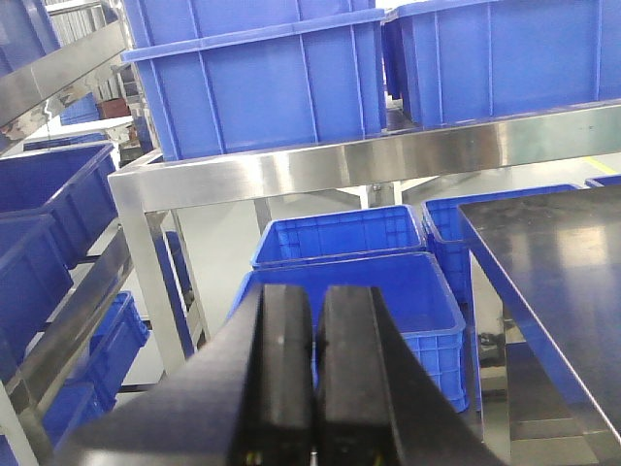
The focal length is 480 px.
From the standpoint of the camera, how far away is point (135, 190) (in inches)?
26.02

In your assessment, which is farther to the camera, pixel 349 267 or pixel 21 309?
pixel 349 267

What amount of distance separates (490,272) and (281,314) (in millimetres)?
444

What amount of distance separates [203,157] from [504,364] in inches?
20.45

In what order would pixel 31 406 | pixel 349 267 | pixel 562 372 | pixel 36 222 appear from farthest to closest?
1. pixel 349 267
2. pixel 36 222
3. pixel 31 406
4. pixel 562 372

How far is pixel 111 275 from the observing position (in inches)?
44.73

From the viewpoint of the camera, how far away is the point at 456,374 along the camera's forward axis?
81.4 cm

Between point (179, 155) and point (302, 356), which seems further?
point (179, 155)

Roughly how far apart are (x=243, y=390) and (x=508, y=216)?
56.0 centimetres

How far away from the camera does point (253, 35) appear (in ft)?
1.980

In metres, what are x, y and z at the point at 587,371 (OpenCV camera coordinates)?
(0.189, 0.105, 0.320)

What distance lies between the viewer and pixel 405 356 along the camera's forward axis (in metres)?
0.091

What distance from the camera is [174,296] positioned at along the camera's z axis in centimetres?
72.3

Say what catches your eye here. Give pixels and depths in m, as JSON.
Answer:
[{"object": "steel-framed rack", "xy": [68, 325], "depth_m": 0.937}]

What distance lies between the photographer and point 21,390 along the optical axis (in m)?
0.741

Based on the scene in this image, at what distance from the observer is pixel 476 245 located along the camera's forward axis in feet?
1.773

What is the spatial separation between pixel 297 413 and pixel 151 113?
65.6 cm

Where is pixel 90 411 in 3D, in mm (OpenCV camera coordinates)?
(-483, 457, 1113)
